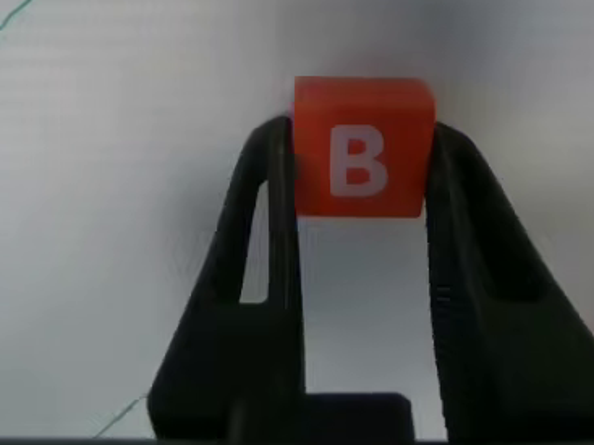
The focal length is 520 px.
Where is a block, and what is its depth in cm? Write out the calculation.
Location: (361, 118)
Edge pixels: (293, 147), (431, 147)
Size in pixels = 431 - 293 = 138 px
Real size ≈ 2.9 cm
Depth = focal length · real size / size in pixels = 520 · 2.9 / 138 = 10.9 cm
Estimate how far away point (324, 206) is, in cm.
11.9
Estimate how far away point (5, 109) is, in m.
0.125
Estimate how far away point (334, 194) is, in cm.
11.7
